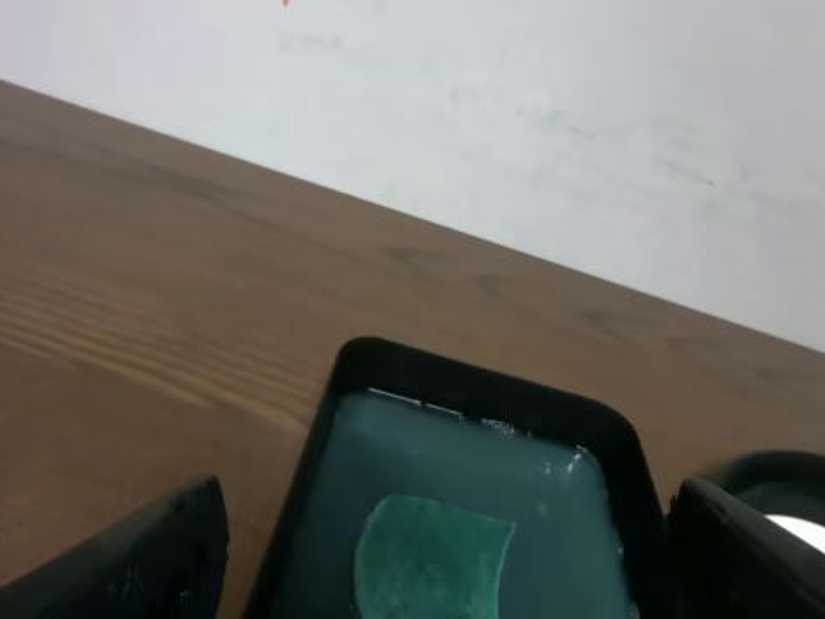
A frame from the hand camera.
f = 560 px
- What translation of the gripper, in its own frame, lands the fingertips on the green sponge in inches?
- Left 0 in, down 5 in and forward 4 in
